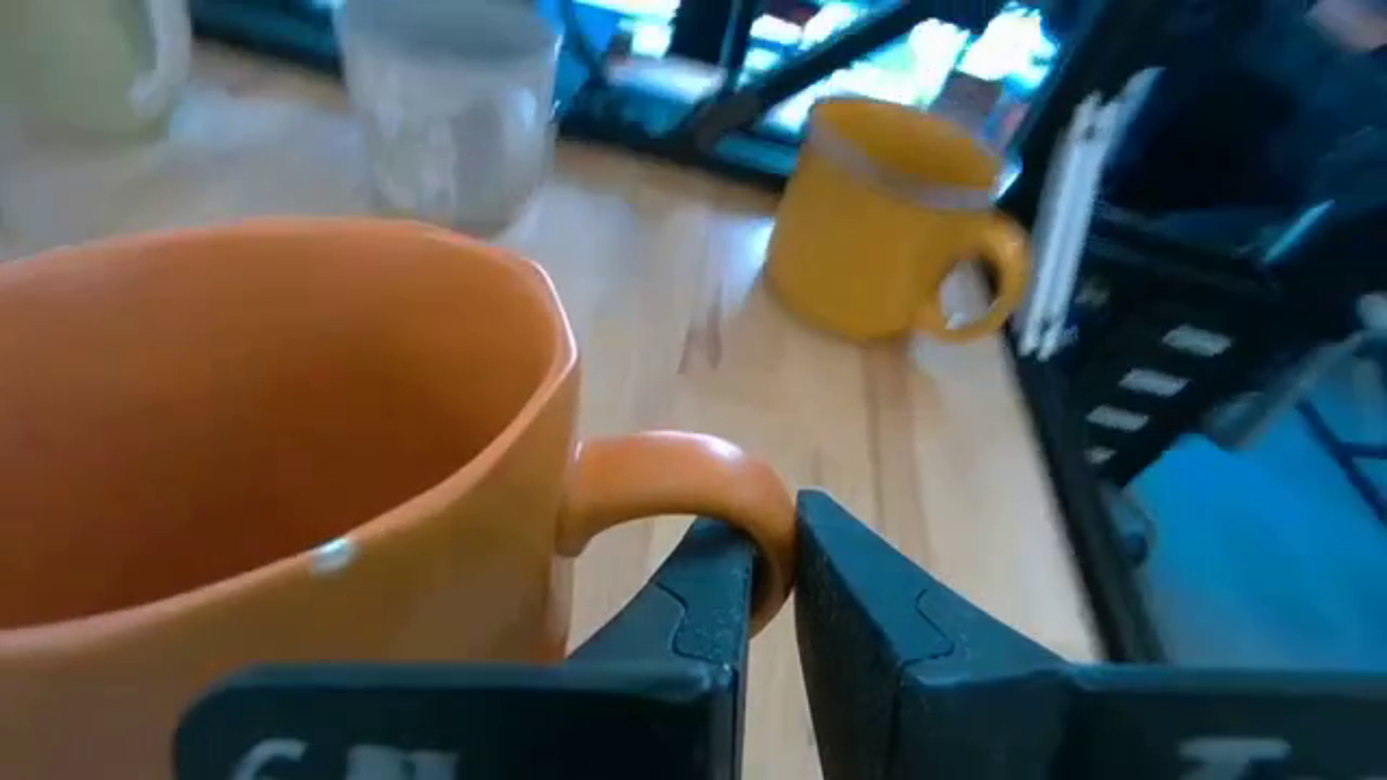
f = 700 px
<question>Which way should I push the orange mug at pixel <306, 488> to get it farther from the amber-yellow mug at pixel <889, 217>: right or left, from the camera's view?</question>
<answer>left</answer>
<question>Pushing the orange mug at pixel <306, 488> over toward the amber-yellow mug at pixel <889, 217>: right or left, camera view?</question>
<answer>right</answer>
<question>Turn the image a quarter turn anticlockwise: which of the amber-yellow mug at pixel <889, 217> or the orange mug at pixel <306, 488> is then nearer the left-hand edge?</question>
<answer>the amber-yellow mug</answer>
